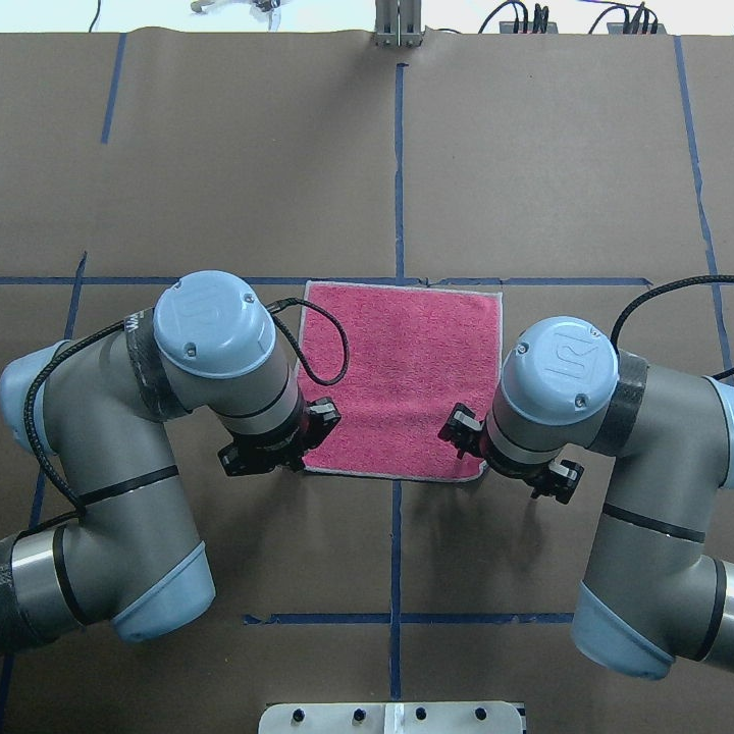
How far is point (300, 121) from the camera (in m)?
0.982
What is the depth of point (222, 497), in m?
0.797
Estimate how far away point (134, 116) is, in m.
0.978
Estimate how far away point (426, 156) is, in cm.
96.7
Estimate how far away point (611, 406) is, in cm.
51.0
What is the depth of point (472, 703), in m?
0.716
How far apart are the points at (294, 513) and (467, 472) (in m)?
0.199
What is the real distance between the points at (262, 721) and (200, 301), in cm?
45.2
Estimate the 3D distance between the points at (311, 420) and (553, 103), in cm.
59.0
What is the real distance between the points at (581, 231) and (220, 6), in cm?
74.5
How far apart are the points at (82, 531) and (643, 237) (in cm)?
73.9
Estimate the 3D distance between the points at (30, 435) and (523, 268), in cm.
59.7
